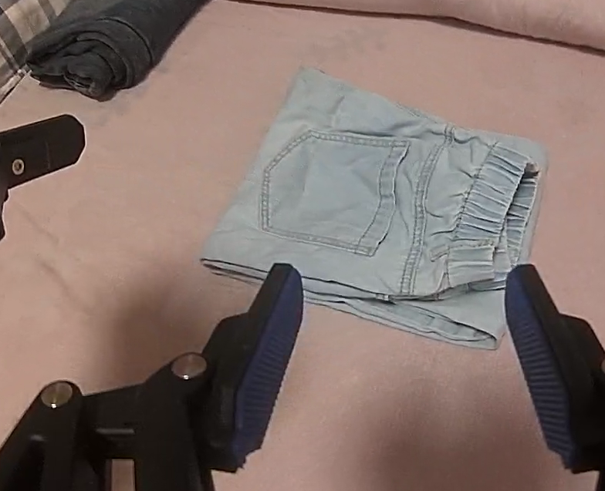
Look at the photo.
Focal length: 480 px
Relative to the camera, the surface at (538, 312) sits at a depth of 9.5 centimetres.
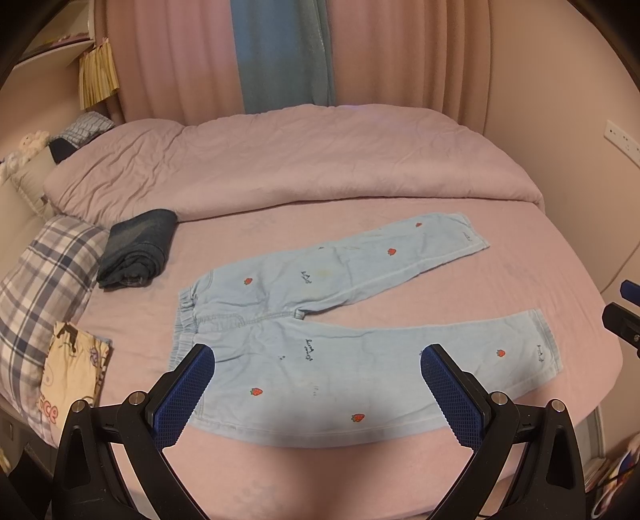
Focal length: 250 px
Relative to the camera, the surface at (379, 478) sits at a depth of 24.8 centimetres.
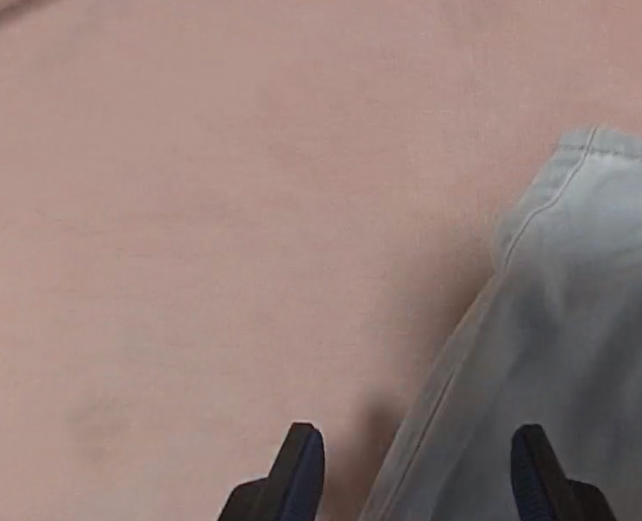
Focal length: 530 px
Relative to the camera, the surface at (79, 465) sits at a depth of 19.8 centimetres.
